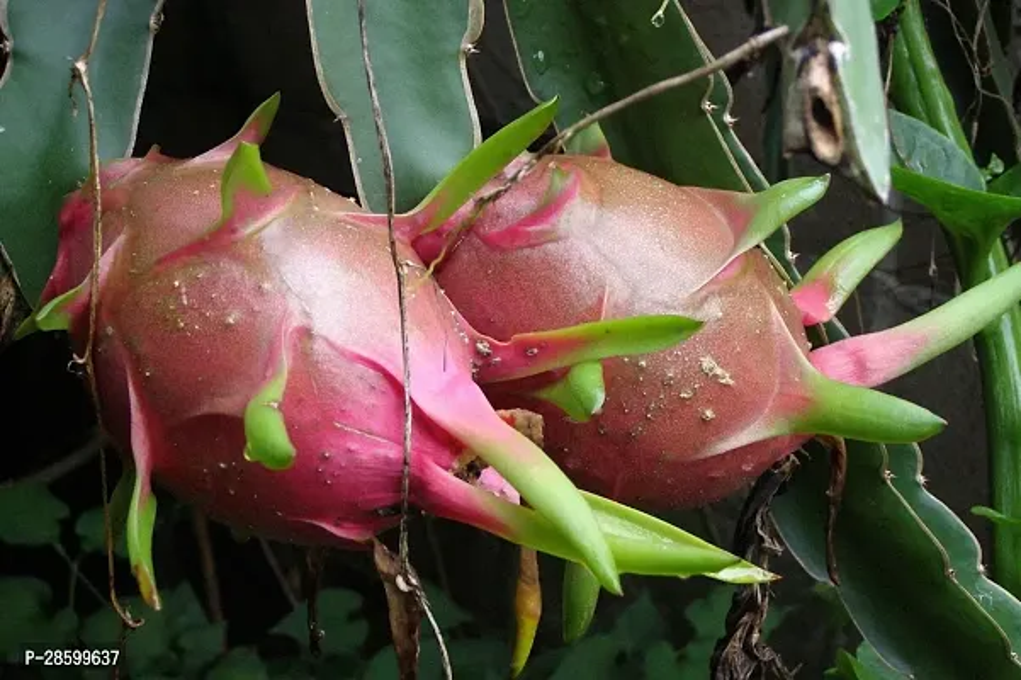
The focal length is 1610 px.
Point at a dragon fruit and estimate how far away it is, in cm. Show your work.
Pixel: (316, 373)
Edges: (62, 245), (765, 577)
Apparent size = √((765 - 62)² + (577 - 245)²) = 777 px
True size ≈ 19.0 cm
Depth = focal length × true size / apparent size = 1610 × 19.0 / 777 = 39.4 cm
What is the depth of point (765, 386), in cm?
43.5
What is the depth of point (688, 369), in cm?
43.0
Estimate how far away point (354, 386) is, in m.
0.387
